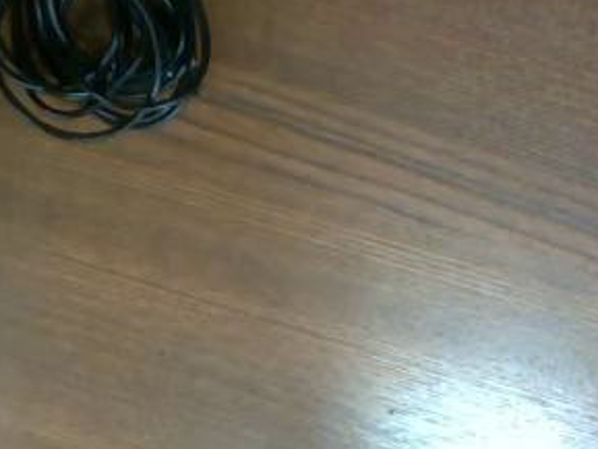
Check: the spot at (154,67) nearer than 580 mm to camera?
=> yep
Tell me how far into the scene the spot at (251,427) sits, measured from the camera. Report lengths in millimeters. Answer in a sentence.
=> Its depth is about 341 mm.
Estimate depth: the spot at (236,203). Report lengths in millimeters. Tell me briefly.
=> 306 mm.
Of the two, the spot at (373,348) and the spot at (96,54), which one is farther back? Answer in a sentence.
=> The spot at (373,348) is the more distant one.
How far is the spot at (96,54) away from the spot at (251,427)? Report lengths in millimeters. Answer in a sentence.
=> The distance is about 197 mm.
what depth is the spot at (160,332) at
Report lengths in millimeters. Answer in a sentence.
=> I'd say 322 mm.
